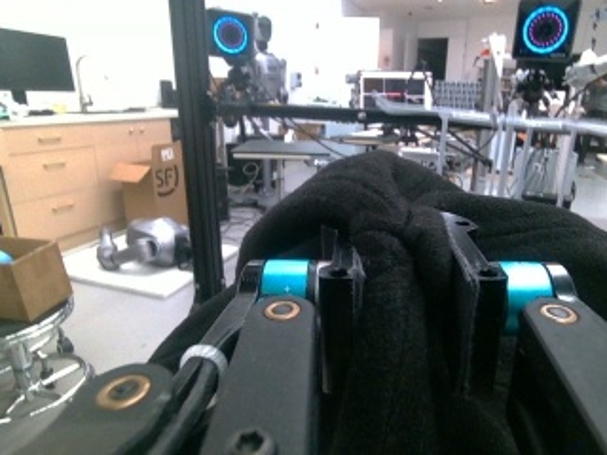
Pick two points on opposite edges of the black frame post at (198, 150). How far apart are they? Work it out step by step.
Physical size ≈ 10.6 cm
Endpoints: (182, 152), (216, 148)
Apparent size = √((216 − 182)² + (152 − 148)²) = 34 px
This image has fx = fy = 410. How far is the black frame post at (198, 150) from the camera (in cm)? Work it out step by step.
Distance from the camera = focal length × physical size / apparent size = 410 × 10.6 / 34 = 127.8 cm
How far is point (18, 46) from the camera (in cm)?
246.3
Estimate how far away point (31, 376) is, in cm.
126.8
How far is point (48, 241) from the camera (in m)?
1.144
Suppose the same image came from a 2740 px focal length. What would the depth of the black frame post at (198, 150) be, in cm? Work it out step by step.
Distance from the camera = focal length × physical size / apparent size = 2740 × 10.6 / 34 = 854.2 cm
